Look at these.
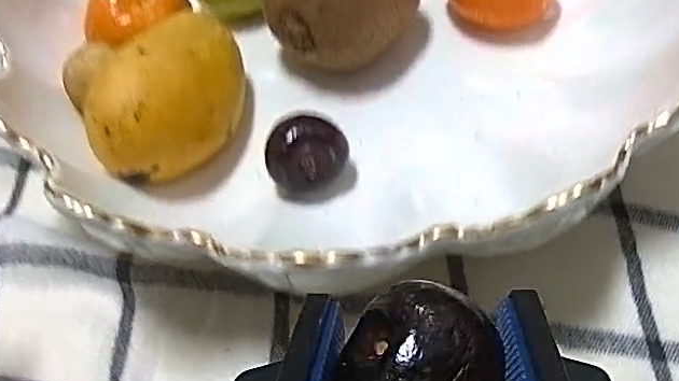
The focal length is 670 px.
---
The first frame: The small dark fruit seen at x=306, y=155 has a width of 2.7 centimetres.
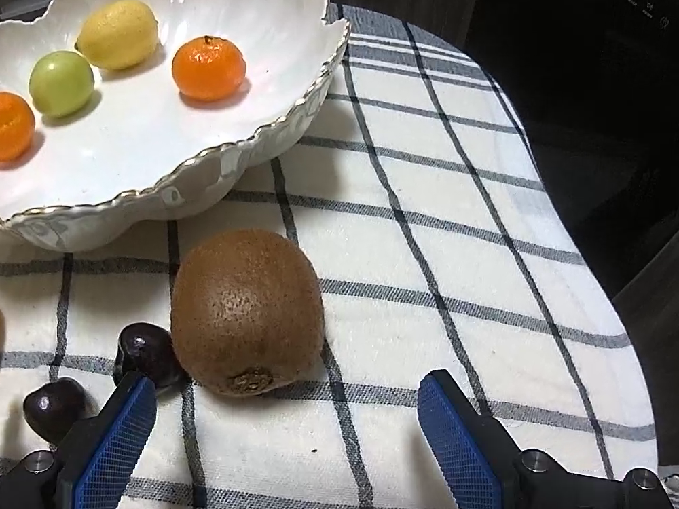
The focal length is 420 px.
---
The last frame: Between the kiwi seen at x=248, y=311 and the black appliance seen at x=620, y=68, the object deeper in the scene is the black appliance.
